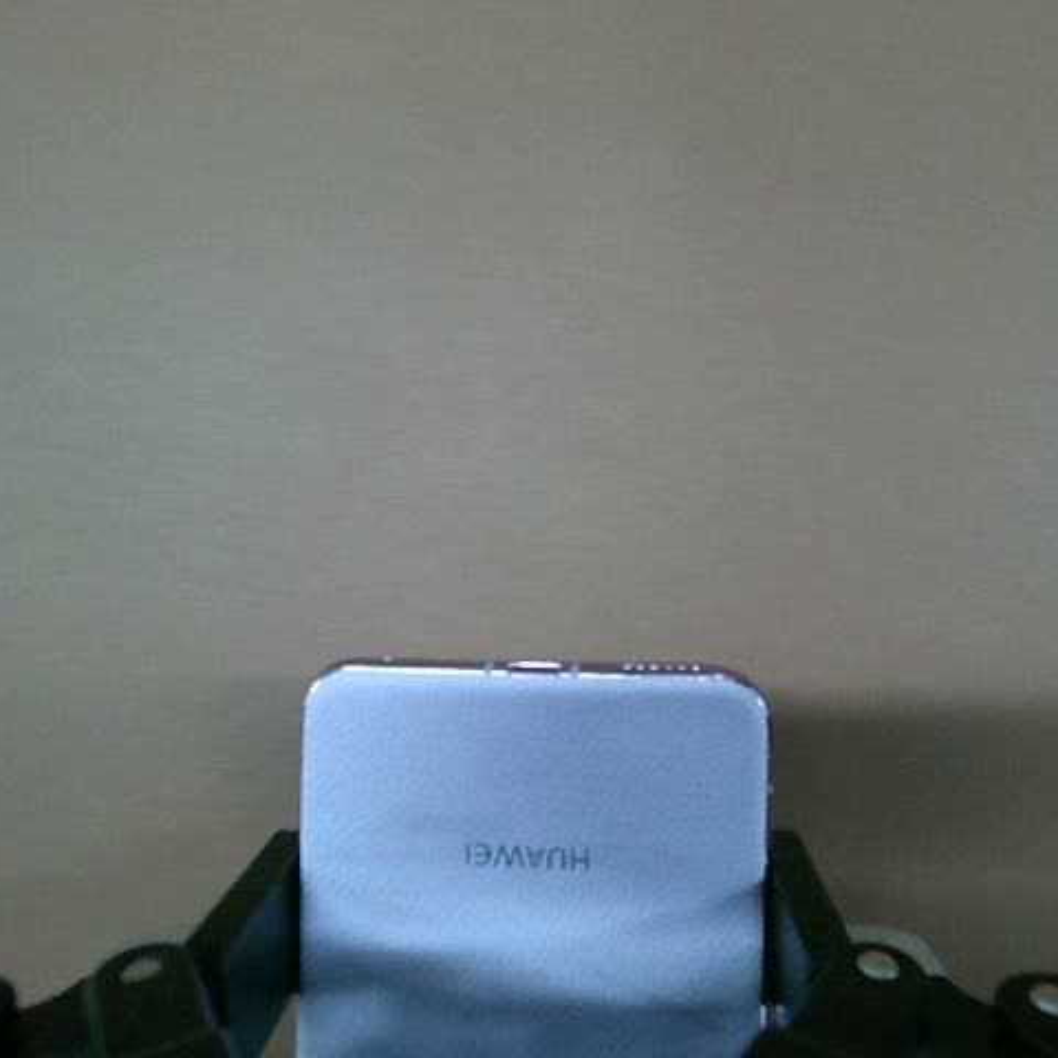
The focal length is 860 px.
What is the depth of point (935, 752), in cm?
18.9
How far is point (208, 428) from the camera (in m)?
0.189
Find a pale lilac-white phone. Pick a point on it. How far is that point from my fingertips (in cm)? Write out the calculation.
Where the fingertips would meet: at (535, 861), depth ~ 16.4 cm
Pale lilac-white phone: at (534, 836), depth ~ 12.9 cm
Ahead = object depth - fingertip depth = 12.9 - 16.4 = -3.5 cm
Right of the fingertips ~ 0.2 cm
Down from the fingertips ~ -1.7 cm
Total distance = sqrt(ahead**2 + right**2 + down**2) = sqrt((-3.5)**2 + 0.2**2 + (-1.7)**2) = 3.9 cm
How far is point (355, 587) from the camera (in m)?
0.188
